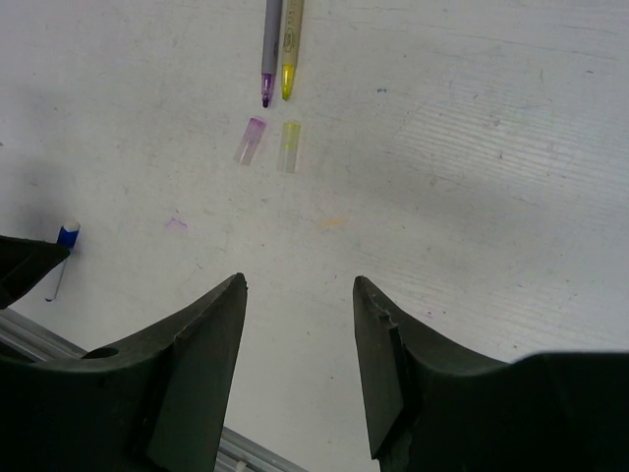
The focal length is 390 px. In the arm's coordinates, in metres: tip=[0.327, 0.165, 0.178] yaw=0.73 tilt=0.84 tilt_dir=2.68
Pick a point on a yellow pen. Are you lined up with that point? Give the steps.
Yellow pen: at (287, 63)
Where the gripper would land, going straight down: (386, 240)
Gap right in the image ≈ -0.078 m
Gap up in the image ≈ 0.135 m
Image right, in the arm's axes = (cos(yaw), sin(yaw)) = (cos(0.73), sin(0.73)) = (0.745, 0.667)
Image up, in the arm's axes = (-sin(yaw), cos(yaw)) = (-0.667, 0.745)
Move = gap right × image right + gap up × image up = -0.078 × (0.745, 0.667) + 0.135 × (-0.667, 0.745) = (-0.148, 0.049) m
New position = tip + move = (0.327, 0.165) + (-0.148, 0.049) = (0.179, 0.214) m
Length of the move = √((-0.148)² + 0.049²) = 0.156 m
Lined up (within 0.02 m)? 0.156 ≥ 0.02, so no
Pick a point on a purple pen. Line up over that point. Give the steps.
Purple pen: at (271, 48)
Where the gripper would land, going straight down: (386, 240)
Gap right in the image ≈ -0.091 m
Gap up in the image ≈ 0.149 m
Image right, in the arm's axes = (cos(yaw), sin(yaw)) = (cos(0.73), sin(0.73)) = (0.745, 0.667)
Image up, in the arm's axes = (-sin(yaw), cos(yaw)) = (-0.667, 0.745)
Move = gap right × image right + gap up × image up = -0.091 × (0.745, 0.667) + 0.149 × (-0.667, 0.745) = (-0.167, 0.050) m
New position = tip + move = (0.327, 0.165) + (-0.167, 0.050) = (0.160, 0.215) m
Length of the move = √((-0.167)² + 0.050²) = 0.174 m
Lined up to begin with (within 0.02 m)? 0.174 ≥ 0.02, so no
